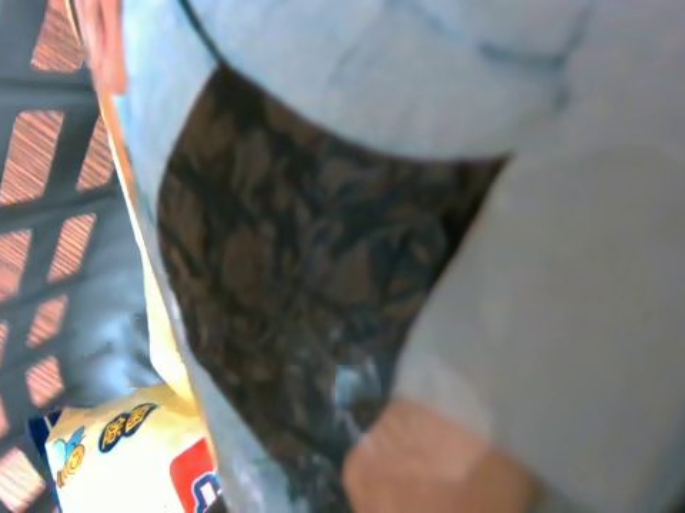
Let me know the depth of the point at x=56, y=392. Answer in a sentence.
Seen from the camera, the point at x=56, y=392 lies at a depth of 17.9 cm.
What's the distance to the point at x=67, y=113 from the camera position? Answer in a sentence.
Relative to the camera, the point at x=67, y=113 sits at a depth of 11.5 cm.
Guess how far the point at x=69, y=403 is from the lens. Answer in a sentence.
The estimated depth of the point at x=69, y=403 from the camera is 18.4 cm.
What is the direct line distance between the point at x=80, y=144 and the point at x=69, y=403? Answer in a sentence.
The direct distance between the point at x=80, y=144 and the point at x=69, y=403 works out to 11.4 cm.
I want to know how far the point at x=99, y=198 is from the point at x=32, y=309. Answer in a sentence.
The distance of the point at x=99, y=198 from the point at x=32, y=309 is about 4.4 cm.
